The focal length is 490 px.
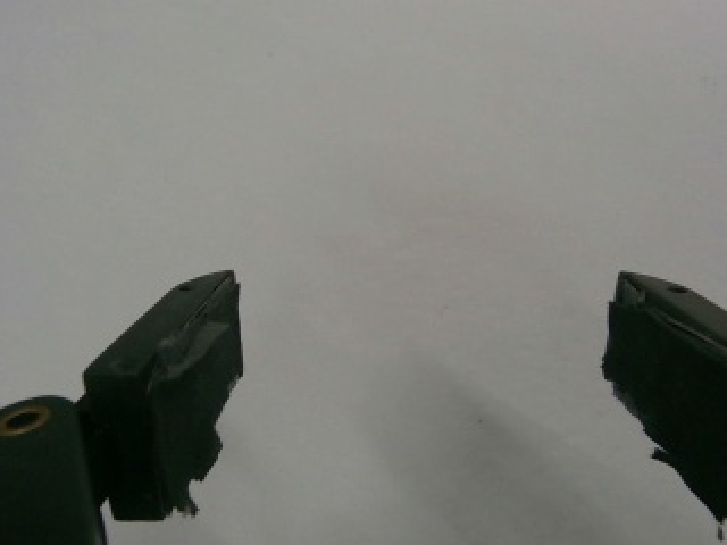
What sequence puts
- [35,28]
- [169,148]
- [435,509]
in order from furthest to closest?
[35,28] → [169,148] → [435,509]

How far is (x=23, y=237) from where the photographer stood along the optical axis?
0.564ft

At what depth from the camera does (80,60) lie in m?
0.23

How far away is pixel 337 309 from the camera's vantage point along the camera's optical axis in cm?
15.4

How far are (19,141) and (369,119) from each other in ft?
0.45

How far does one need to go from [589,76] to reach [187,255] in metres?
0.18

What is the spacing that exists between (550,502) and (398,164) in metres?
0.12

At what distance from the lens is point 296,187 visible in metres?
0.18

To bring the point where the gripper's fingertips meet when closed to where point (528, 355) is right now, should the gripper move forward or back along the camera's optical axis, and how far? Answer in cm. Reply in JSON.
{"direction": "forward", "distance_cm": 3.2}

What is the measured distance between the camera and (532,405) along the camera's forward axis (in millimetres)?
136

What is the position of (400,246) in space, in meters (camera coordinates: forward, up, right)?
(0.166, 0.009, 0.013)

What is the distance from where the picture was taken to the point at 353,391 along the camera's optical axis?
140 mm

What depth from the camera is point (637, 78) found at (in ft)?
0.69

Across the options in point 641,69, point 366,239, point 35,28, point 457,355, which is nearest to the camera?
point 457,355

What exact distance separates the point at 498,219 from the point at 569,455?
3.16 inches

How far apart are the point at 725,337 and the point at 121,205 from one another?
0.590ft

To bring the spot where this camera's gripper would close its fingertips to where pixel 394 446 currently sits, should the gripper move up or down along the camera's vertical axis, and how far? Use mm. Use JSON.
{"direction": "down", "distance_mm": 38}

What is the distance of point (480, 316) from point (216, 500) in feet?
0.29

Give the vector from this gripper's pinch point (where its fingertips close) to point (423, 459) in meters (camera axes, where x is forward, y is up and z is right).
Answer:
(0.017, -0.041, 0.003)

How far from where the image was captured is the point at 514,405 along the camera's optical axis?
0.14 meters

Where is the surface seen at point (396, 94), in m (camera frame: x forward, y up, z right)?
(0.208, 0.076, 0.014)

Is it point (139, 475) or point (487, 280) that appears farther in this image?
point (487, 280)

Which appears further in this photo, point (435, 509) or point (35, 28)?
point (35, 28)

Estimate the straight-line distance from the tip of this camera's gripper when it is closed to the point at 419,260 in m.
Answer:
0.05

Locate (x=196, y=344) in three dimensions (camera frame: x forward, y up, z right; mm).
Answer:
(80, -12, -27)

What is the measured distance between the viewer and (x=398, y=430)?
0.13 meters
